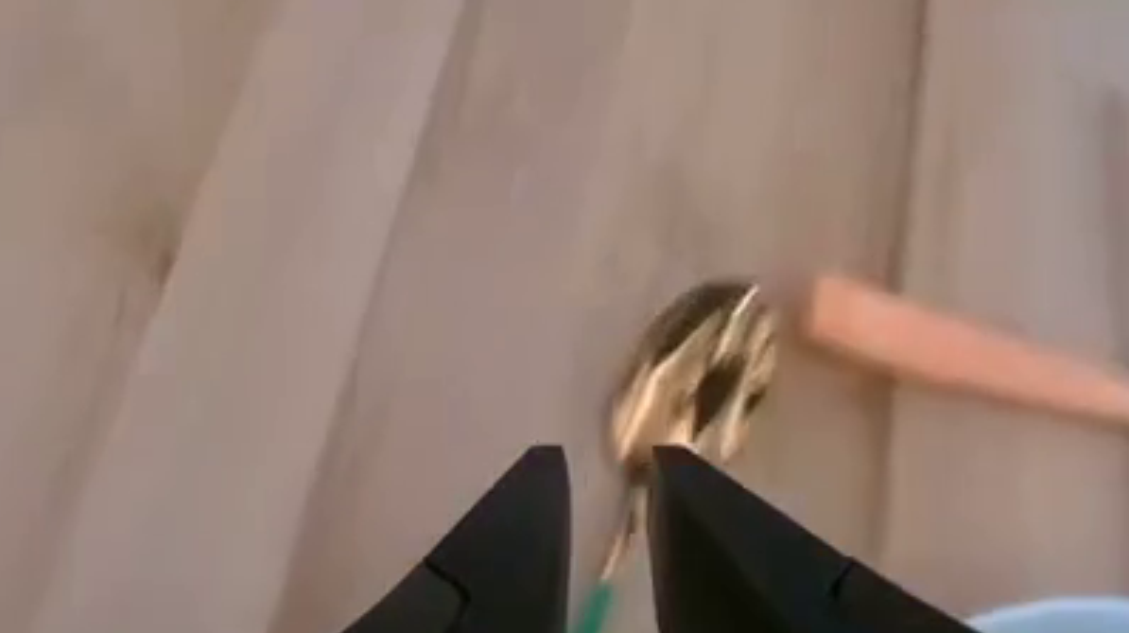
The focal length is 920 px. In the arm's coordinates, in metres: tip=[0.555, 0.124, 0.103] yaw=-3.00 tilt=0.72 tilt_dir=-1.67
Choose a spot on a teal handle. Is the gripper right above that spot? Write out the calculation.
Teal handle: at (591, 611)
Where the gripper would land: (485, 554)
Error right in the picture ≈ 0.025 m
Error up in the picture ≈ -0.012 m
Picture right, in the arm's axes = (cos(yaw), sin(yaw)) = (cos(-3.00), sin(-3.00)) = (-0.990, -0.141)
Picture up, in the arm's axes = (-sin(yaw), cos(yaw)) = (0.141, -0.990)
Move = error right × picture right + error up × picture up = 0.025 × (-0.990, -0.141) + (-0.012) × (0.141, -0.990) = (-0.026, 0.008) m
Goal = tip + move = (0.555, 0.124) + (-0.026, 0.008) = (0.529, 0.132) m
Distance to move = √((-0.026)² + 0.008²) = 0.027 m
Lined up (within 0.02 m)? 0.027 ≥ 0.02, so no
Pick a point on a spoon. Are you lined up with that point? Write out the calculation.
Spoon: at (704, 356)
Where the gripper would land: (485, 554)
Error right in the picture ≈ 0.048 m
Error up in the picture ≈ 0.045 m
Picture right, in the arm's axes = (cos(yaw), sin(yaw)) = (cos(-3.00), sin(-3.00)) = (-0.990, -0.141)
Picture up, in the arm's axes = (-sin(yaw), cos(yaw)) = (0.141, -0.990)
Move = error right × picture right + error up × picture up = 0.048 × (-0.990, -0.141) + 0.045 × (0.141, -0.990) = (-0.041, -0.051) m
Goal = tip + move = (0.555, 0.124) + (-0.041, -0.051) = (0.514, 0.073) m
Distance to move = √((-0.041)² + (-0.051)²) = 0.065 m
Lined up (within 0.02 m)? 0.065 ≥ 0.02, so no
